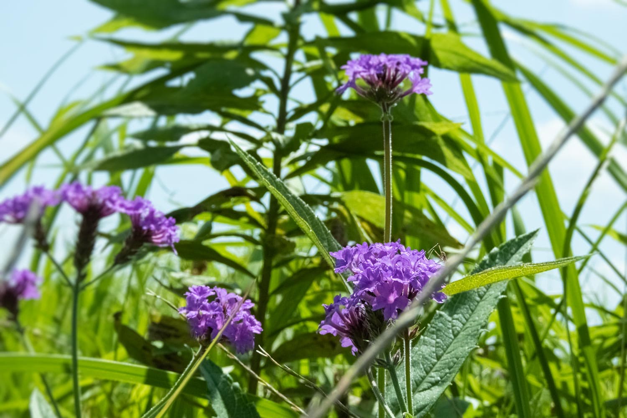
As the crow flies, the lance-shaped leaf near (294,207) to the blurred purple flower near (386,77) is 8 centimeters.
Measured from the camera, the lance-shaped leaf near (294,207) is 32 centimeters away.
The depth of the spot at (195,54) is 60 centimeters.
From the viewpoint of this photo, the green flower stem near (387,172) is 35 centimeters away.
